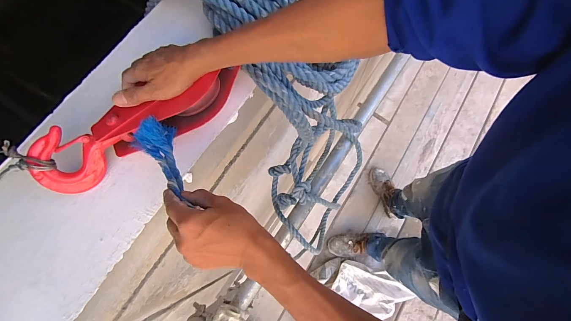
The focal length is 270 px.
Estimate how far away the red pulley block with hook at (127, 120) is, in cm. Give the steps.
Edge pixels: (28, 170), (225, 103)
Real size ≈ 32.4 cm
Size in pixels = √((225 − 28)² + (170 − 103)²) = 208 px
Distance from the camera = focal length × real size ÷ size in pixels = 270 × 32.4 ÷ 208 = 42.1 cm
